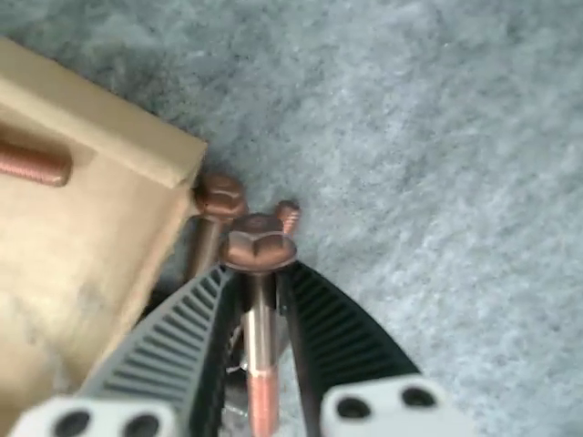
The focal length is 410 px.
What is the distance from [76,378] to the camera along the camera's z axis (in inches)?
6.81

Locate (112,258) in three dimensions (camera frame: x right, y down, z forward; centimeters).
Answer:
(-6.3, 1.3, 14.5)

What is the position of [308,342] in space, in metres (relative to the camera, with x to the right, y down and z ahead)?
(0.004, 0.027, 0.093)

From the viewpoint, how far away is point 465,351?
6.47 inches

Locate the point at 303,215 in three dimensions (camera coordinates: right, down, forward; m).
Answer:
(0.004, -0.002, 0.137)

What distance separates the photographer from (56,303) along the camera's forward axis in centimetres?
15.5

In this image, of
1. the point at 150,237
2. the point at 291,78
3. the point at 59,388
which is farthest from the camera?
the point at 59,388

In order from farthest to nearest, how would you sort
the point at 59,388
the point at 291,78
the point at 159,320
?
the point at 59,388, the point at 291,78, the point at 159,320

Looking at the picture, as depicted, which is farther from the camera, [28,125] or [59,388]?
[59,388]

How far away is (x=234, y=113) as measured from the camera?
121 mm

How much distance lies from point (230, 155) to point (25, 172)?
0.063m

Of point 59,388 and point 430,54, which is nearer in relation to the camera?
point 430,54

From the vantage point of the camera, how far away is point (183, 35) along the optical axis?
11.1cm

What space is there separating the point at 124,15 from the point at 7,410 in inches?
6.52

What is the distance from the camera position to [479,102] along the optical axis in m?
0.118

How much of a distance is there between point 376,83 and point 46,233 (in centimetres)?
11.8

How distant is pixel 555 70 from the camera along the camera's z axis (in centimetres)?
11.3

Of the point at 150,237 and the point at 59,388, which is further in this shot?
the point at 59,388

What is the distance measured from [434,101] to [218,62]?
0.062 meters

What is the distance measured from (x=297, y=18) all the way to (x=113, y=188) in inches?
3.00

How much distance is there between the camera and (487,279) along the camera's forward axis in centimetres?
14.9

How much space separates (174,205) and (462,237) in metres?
0.097

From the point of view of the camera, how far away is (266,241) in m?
0.113
